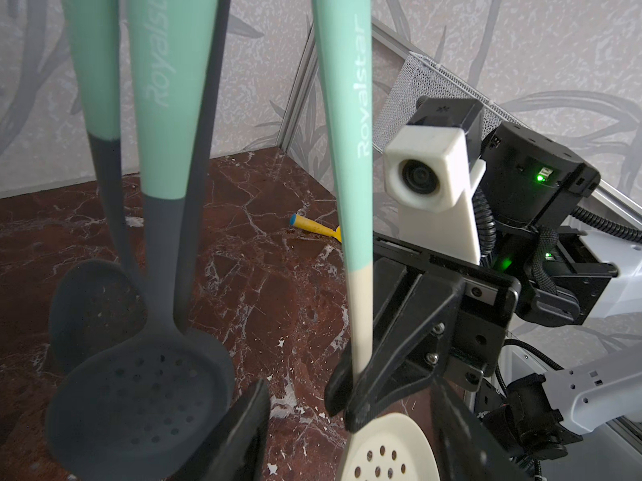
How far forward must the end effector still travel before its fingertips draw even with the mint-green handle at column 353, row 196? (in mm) 22 mm.
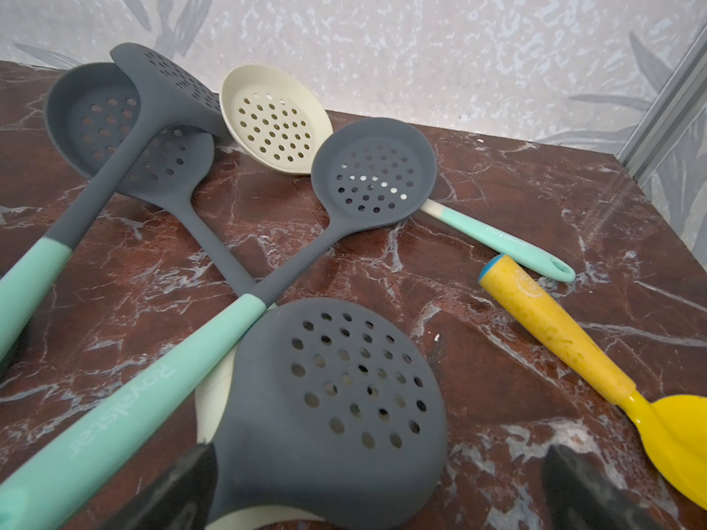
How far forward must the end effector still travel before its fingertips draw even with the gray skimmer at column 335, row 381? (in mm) 39 mm.
